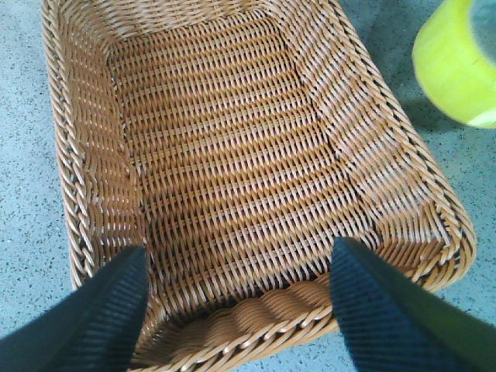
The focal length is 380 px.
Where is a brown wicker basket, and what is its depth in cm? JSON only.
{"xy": [233, 155], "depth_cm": 32.1}
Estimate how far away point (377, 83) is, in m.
0.289
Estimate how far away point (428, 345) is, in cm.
6.7
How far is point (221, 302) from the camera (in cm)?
26.8
